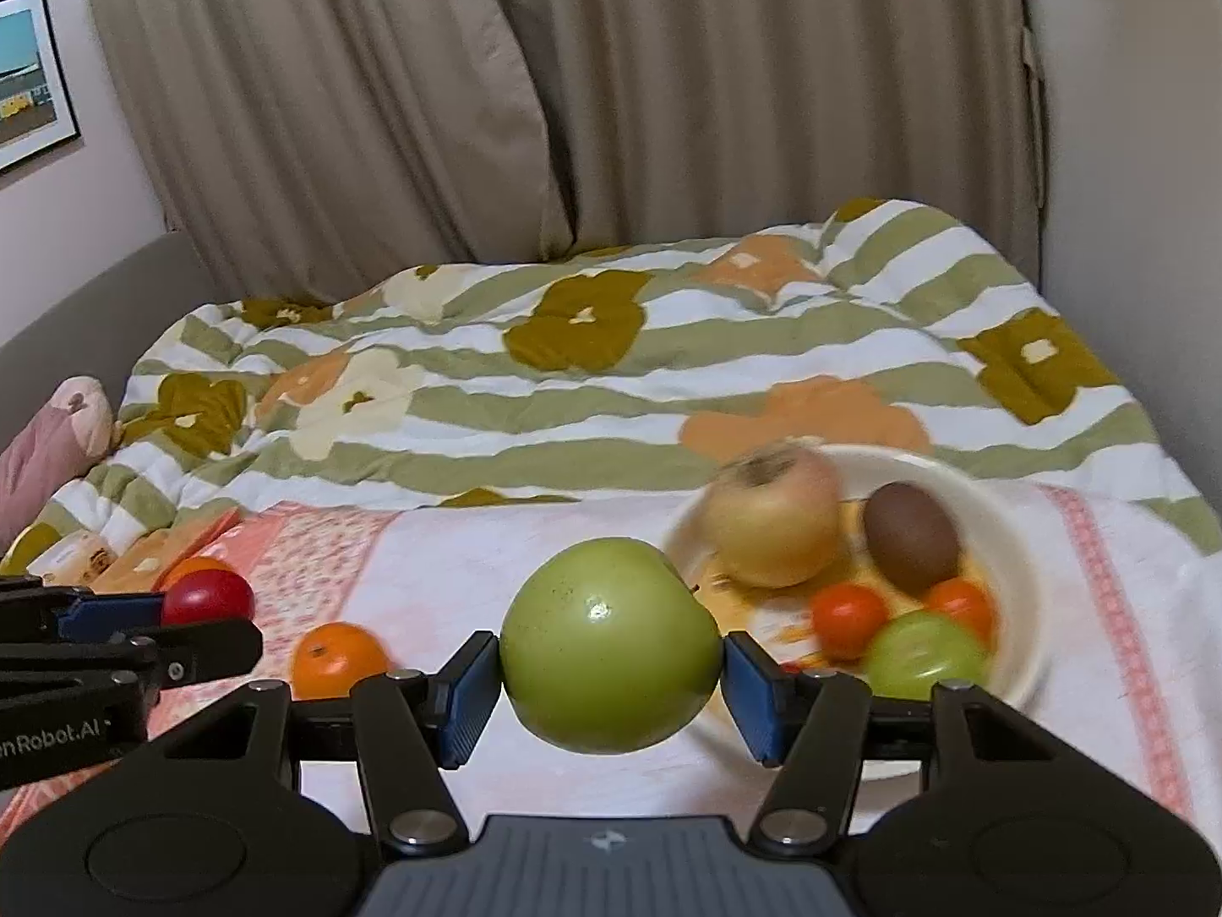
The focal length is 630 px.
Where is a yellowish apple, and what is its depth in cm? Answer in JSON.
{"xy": [771, 516], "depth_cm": 28.4}
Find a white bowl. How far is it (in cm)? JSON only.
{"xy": [1020, 559], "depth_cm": 26.3}
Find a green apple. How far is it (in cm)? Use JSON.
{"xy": [610, 645], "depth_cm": 12.3}
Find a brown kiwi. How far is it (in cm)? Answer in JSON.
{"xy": [912, 537], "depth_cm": 28.4}
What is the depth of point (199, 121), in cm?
117.8
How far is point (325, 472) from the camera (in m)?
0.881
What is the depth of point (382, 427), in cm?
91.7
